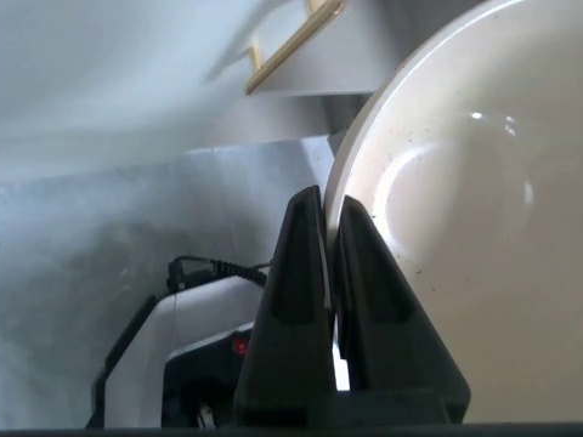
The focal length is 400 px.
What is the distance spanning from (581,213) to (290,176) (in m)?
0.868

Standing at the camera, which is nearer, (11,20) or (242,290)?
(11,20)

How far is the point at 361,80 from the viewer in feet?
2.068

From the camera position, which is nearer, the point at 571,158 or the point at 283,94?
the point at 571,158

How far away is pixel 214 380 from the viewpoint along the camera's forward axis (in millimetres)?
661

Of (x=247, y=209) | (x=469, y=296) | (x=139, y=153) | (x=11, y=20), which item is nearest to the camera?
(x=469, y=296)

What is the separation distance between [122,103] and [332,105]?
0.604m

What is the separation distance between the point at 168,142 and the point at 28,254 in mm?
367

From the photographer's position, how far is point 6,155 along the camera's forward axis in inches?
18.64

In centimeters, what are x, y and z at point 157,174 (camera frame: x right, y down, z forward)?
(-28.3, -9.4, 84.7)

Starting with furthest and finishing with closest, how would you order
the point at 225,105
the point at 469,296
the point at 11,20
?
the point at 225,105, the point at 11,20, the point at 469,296

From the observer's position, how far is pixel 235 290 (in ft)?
2.201

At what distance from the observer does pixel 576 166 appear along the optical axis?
0.479ft

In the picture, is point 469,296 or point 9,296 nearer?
point 469,296

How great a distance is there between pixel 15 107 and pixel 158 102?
4.87 inches

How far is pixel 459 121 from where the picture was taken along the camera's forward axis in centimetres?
14.5

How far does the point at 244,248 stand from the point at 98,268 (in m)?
0.313

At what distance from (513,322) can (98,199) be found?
792 mm

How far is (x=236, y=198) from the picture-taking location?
93.2 cm

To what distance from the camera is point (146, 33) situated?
261mm

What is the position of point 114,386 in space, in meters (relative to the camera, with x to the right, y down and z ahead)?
(-0.262, 0.250, 0.588)

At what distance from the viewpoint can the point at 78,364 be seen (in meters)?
0.765

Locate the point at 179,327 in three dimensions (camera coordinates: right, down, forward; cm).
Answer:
(-17.8, 17.3, 63.0)
